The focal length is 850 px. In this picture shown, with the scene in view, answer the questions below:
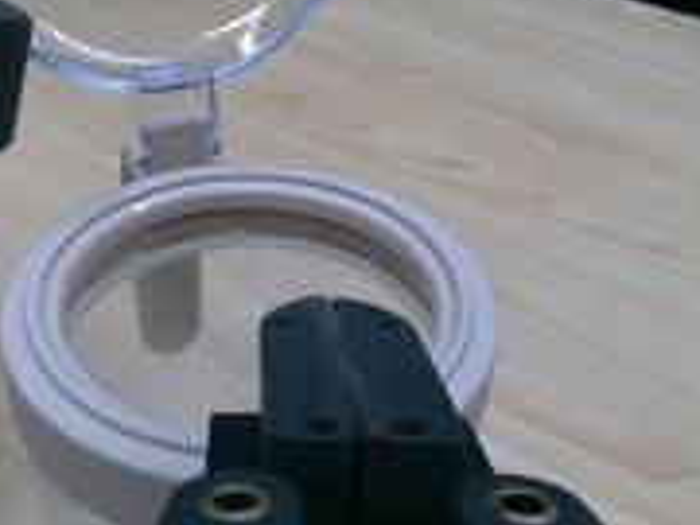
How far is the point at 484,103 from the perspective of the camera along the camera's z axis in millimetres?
407

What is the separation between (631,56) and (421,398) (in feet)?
1.361

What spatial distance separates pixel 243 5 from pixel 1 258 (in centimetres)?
16.4

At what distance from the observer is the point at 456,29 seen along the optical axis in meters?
0.477

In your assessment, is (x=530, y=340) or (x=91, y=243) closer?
(x=91, y=243)

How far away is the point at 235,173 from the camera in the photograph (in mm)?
162

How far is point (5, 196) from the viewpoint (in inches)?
12.56

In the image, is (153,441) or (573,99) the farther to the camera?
(573,99)

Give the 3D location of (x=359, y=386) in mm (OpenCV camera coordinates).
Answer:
(1, 13, 90)

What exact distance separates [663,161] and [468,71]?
108 millimetres

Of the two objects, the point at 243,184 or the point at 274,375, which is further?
the point at 243,184

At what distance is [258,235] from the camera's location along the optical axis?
0.167 meters

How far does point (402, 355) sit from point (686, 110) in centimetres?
35.8

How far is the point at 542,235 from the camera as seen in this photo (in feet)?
1.057

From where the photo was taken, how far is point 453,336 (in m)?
0.129

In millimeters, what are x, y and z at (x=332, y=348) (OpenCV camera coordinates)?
(-2, 10, 99)

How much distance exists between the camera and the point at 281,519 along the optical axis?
69mm

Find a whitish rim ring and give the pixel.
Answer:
(79, 289)
